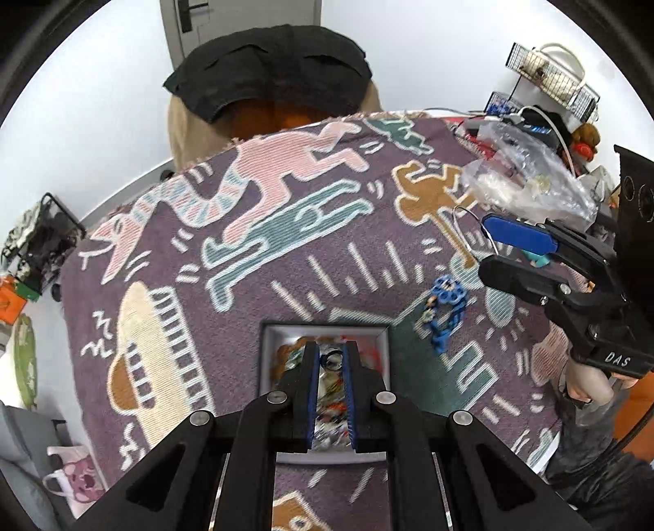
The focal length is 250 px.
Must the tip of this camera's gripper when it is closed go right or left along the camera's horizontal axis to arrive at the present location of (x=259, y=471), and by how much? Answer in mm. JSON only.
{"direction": "left", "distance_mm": 17}

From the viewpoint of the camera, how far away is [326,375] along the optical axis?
0.21 metres

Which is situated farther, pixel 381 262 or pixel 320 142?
pixel 320 142

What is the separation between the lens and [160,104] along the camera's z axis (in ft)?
2.92

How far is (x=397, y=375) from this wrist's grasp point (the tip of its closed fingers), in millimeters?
133

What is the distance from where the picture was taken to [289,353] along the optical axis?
0.21 metres

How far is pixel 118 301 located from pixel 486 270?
1.220 feet

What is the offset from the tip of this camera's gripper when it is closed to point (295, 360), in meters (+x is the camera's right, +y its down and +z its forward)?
(-0.029, 0.030, 0.077)

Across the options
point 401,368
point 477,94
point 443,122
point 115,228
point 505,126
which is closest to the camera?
point 401,368

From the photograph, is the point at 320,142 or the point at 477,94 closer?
the point at 320,142

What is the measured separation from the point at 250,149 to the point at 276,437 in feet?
1.17

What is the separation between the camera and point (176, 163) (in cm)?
45.4

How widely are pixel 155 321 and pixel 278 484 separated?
216mm

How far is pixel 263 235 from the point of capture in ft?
0.93

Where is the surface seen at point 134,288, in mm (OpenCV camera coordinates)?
(-243, 6, 246)

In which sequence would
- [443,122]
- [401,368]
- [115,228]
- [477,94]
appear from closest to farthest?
[401,368], [115,228], [443,122], [477,94]

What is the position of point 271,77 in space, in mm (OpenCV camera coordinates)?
(-126, -451, 401)

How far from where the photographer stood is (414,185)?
0.33 metres

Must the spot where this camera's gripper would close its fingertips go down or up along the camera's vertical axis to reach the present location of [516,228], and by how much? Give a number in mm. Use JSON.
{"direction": "up", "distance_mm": 72}

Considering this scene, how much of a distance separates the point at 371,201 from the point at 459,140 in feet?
0.98

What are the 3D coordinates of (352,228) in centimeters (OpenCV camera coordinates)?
(2.7, -6.6, 29.5)

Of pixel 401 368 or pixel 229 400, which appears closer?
pixel 229 400

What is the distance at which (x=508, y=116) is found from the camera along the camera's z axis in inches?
12.74

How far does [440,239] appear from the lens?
0.30m

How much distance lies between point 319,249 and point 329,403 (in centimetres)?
16.4

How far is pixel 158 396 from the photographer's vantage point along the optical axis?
20.1cm

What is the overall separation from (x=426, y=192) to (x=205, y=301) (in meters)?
0.33
